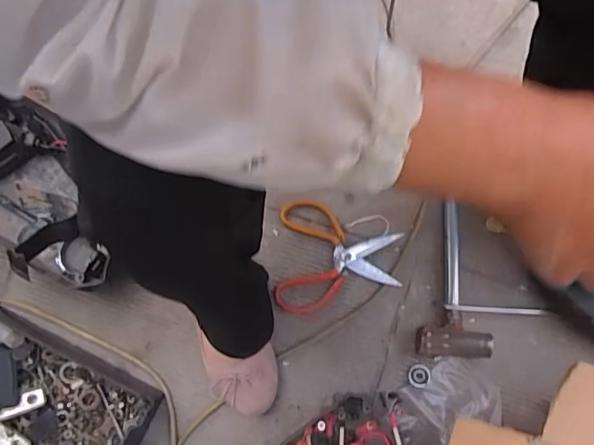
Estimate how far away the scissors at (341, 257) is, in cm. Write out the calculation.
Edge pixels: (275, 284), (400, 284)
Actual span parallel to the image plane ≈ 19.1 cm
Apparent span = 400 − 275 = 125 px
Focal length ≈ 480 px
Distance from the camera = focal length × actual span ÷ apparent span = 480 × 19.1 ÷ 125 = 73.3 cm
